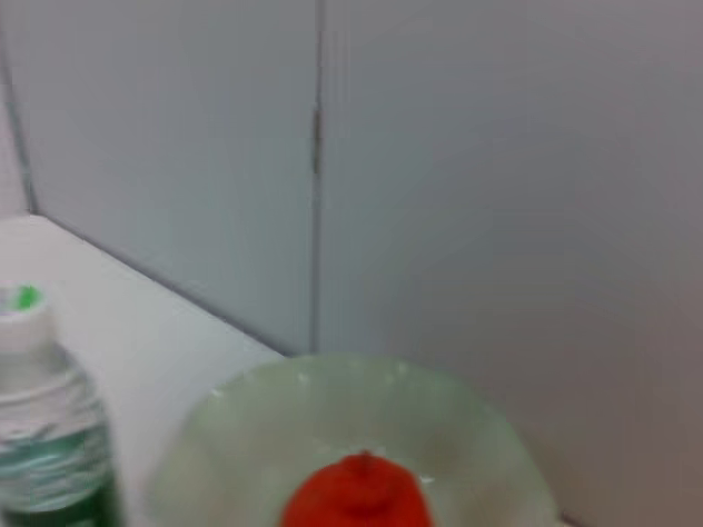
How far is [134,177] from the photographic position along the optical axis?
606mm

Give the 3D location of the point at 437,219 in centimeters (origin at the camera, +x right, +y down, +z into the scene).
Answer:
(5.3, -2.7, 41.1)

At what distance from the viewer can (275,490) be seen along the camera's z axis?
0.43 m

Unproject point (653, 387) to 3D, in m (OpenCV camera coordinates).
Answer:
(0.162, 0.067, 0.363)

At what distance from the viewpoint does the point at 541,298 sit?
386 millimetres

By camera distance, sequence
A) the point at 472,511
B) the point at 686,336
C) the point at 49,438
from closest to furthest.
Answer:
the point at 49,438 < the point at 686,336 < the point at 472,511

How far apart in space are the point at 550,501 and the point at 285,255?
256 mm

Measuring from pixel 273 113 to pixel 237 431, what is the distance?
0.21 metres

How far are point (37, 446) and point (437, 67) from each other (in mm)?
275

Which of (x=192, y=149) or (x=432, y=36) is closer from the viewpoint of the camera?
(x=432, y=36)

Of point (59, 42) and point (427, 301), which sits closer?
point (427, 301)

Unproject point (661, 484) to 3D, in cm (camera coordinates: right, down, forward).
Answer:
(17.5, 12.5, 38.2)

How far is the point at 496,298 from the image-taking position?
15.98 inches

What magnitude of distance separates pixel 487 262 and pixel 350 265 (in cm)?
11.1

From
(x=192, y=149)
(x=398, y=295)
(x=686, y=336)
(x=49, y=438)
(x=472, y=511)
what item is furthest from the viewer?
(x=192, y=149)

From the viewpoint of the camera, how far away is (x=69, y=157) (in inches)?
26.15

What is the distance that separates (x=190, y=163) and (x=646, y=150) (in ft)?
1.16

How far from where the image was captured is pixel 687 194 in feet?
1.03

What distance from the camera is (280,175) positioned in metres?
0.48

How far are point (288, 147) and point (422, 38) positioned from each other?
13.5 centimetres

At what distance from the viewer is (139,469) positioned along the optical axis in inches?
17.67

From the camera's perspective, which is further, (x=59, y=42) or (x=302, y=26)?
(x=59, y=42)

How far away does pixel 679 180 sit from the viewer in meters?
0.32
